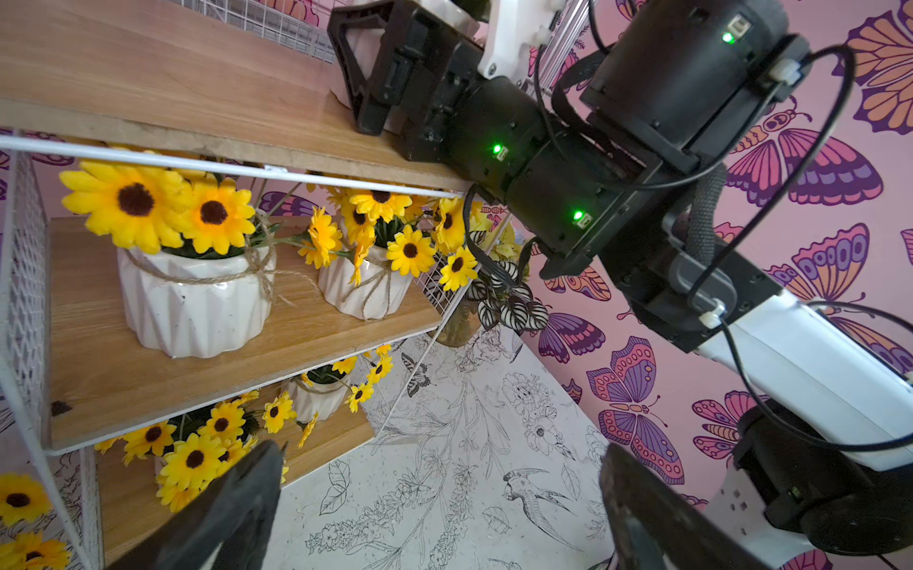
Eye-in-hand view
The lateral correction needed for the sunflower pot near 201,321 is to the left.
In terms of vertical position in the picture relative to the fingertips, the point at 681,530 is further down.
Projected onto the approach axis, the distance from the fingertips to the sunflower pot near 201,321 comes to 11 centimeters.
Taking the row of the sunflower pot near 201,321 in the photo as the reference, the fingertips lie below it.
